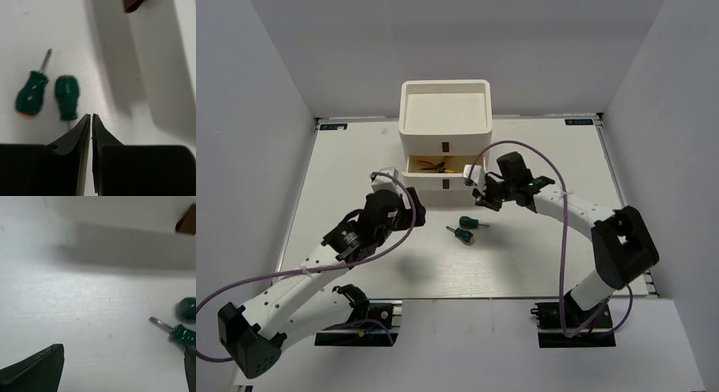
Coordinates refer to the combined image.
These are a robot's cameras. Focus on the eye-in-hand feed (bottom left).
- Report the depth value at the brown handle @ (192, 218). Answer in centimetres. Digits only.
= 22.9
